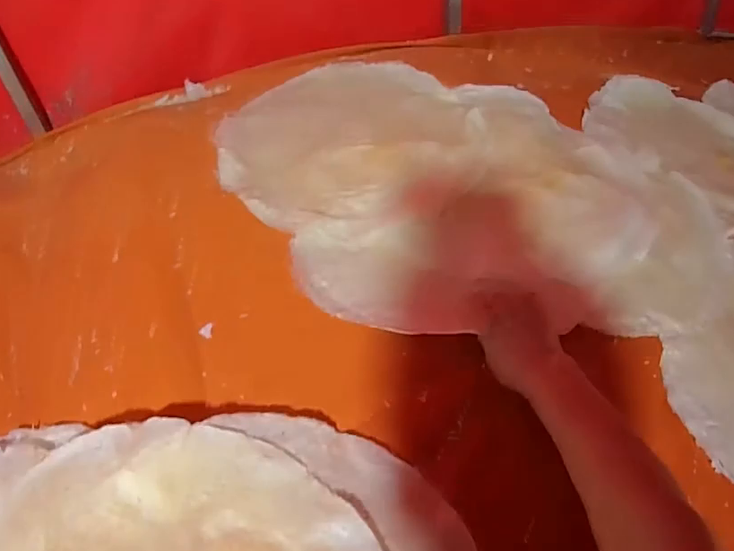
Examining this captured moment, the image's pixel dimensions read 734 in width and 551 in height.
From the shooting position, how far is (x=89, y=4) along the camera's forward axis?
0.685m

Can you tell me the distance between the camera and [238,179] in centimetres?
69.1

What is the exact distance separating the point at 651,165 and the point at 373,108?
1.409ft

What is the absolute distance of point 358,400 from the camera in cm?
50.9

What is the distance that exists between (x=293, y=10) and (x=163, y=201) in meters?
0.404

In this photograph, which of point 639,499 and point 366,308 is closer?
point 639,499

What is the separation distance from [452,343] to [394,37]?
632mm

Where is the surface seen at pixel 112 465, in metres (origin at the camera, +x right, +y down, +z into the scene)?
(-0.215, 0.159, 0.413)

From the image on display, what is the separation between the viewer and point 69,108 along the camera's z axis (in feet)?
2.654

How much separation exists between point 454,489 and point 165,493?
251 mm

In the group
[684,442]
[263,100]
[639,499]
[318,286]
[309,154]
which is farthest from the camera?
[263,100]

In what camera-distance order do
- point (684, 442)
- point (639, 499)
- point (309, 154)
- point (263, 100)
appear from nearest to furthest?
point (639, 499)
point (684, 442)
point (309, 154)
point (263, 100)

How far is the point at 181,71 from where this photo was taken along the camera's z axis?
0.834 m

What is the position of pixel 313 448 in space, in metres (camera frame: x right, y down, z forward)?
(-0.045, 0.150, 0.462)

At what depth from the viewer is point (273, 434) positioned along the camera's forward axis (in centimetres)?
46.1

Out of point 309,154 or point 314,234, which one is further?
point 309,154

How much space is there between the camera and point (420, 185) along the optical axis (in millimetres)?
682

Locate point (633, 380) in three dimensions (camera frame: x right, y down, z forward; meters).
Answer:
(0.284, 0.097, 0.524)

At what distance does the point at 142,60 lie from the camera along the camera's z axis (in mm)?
790

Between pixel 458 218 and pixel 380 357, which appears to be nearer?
pixel 380 357

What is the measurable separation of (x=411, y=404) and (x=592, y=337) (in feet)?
0.698

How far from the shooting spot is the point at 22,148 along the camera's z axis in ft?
2.623

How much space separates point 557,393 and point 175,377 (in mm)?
356
